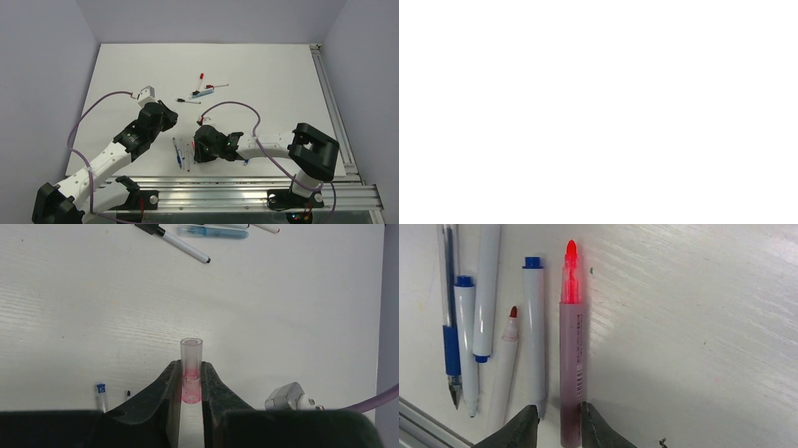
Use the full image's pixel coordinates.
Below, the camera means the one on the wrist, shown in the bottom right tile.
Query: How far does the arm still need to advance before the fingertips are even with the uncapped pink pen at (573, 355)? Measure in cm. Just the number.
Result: 1.4
